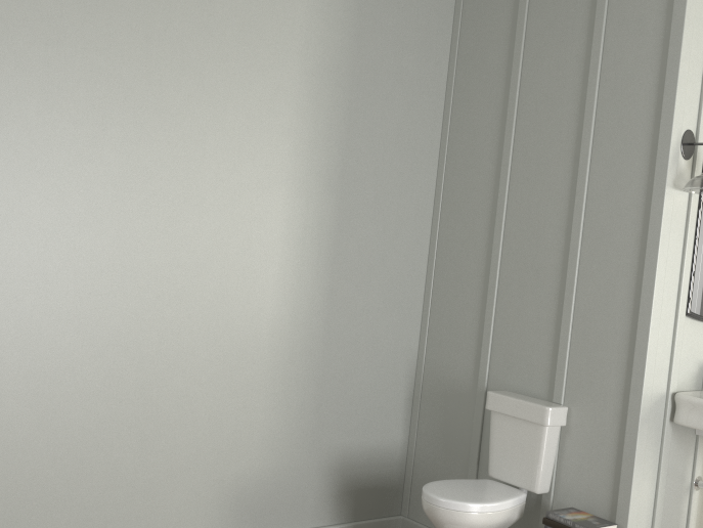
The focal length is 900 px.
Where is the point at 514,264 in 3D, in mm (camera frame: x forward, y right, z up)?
(3760, 676, -2)

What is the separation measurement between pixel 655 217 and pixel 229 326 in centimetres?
164

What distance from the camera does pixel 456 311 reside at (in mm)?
3999

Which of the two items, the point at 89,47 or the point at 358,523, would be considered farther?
the point at 358,523

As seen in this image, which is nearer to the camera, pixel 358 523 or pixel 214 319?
pixel 214 319

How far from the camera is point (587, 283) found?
3.47 m

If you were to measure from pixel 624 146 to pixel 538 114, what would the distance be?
1.48 ft

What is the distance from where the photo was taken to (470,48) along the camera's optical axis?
4037 mm

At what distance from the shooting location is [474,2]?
13.2ft

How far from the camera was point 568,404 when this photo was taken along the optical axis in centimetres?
351

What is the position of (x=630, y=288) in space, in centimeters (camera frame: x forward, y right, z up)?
(332, 102, -9)

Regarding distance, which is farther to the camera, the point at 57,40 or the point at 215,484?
the point at 215,484

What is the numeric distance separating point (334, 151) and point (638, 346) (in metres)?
1.43

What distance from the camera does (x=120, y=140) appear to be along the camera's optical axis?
3176mm

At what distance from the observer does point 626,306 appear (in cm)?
333

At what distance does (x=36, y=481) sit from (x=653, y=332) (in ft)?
7.30

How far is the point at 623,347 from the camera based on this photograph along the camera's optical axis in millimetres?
3330

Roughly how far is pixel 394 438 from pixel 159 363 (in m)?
1.26

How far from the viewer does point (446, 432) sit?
4.00 m

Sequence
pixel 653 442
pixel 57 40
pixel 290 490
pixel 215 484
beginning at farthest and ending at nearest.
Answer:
1. pixel 290 490
2. pixel 215 484
3. pixel 653 442
4. pixel 57 40

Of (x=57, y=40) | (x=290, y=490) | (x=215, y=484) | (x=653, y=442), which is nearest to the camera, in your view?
(x=57, y=40)

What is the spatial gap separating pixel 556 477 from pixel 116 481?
5.48 ft

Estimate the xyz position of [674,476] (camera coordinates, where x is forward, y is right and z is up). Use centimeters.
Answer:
(344, 123, -81)
